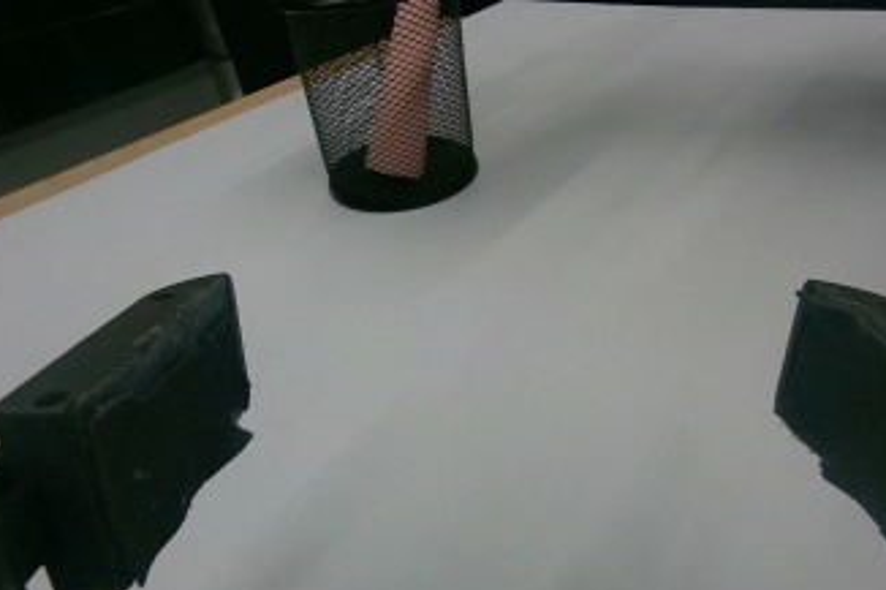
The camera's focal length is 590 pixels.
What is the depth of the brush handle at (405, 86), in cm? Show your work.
Real span ~ 2.2 cm
Opposite edges: (382, 84), (430, 90)
Span in the image = sqrt((430 - 382)**2 + (90 - 84)**2) = 48 px
Depth = focal length * real span / span in the image = 590 * 2.2 / 48 = 27.0 cm
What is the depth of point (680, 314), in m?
0.219
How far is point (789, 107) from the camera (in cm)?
35.5
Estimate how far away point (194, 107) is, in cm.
168.9
